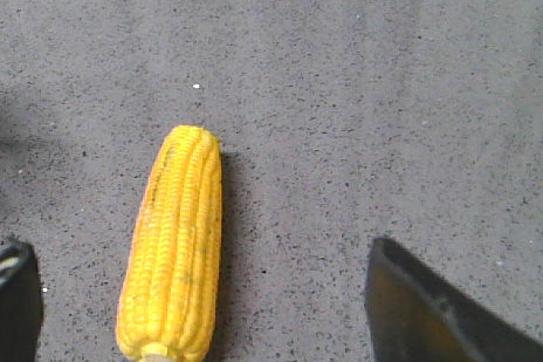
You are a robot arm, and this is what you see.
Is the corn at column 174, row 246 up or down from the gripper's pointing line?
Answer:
Down.
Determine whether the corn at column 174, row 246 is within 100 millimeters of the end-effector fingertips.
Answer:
No.
